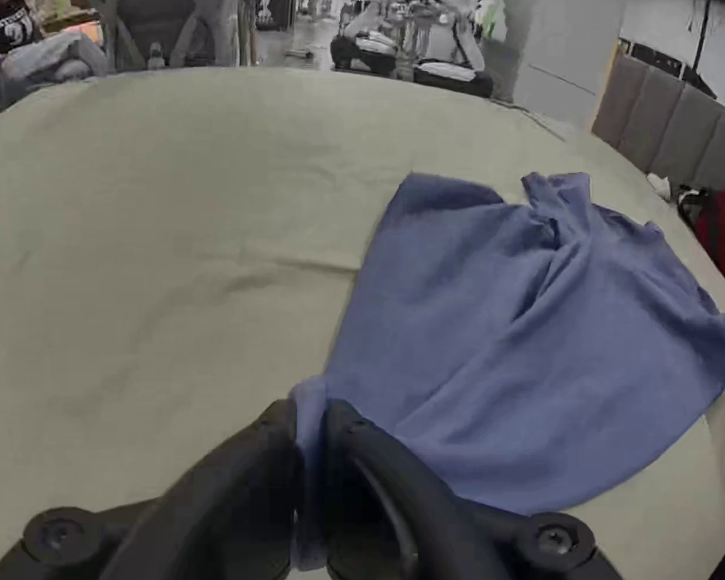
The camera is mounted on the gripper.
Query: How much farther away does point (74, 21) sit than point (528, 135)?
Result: Something like 17.6 centimeters.
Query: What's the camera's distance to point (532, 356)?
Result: Around 21.9 centimeters.
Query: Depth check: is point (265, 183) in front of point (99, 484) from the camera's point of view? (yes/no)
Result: No
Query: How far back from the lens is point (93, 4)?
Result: Its depth is about 49.1 centimeters.
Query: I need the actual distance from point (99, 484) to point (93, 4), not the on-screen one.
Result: Around 118.5 centimeters, point to point.
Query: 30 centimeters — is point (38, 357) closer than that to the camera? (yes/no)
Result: Yes
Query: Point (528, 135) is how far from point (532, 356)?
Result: ~67.7 centimeters
